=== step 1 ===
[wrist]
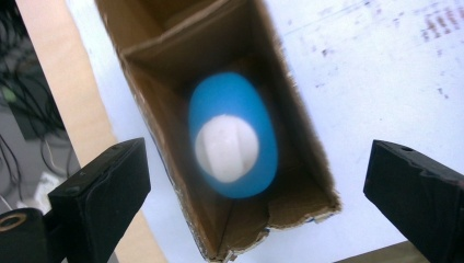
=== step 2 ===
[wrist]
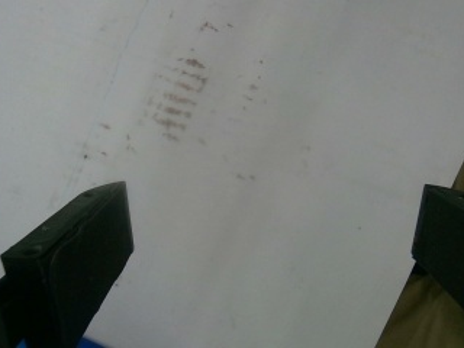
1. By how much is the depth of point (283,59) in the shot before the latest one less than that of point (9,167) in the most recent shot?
140 mm
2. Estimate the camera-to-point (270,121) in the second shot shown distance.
266 mm
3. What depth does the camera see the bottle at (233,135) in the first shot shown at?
124 mm
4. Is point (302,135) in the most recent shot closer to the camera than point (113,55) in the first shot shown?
yes
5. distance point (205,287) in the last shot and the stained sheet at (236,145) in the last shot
125 mm
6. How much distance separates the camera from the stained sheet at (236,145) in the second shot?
268 mm
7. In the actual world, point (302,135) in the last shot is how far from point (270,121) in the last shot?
29 mm
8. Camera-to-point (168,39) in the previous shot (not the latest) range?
161 mm
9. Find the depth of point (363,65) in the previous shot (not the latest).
291 mm
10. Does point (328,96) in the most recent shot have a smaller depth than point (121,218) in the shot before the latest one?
no
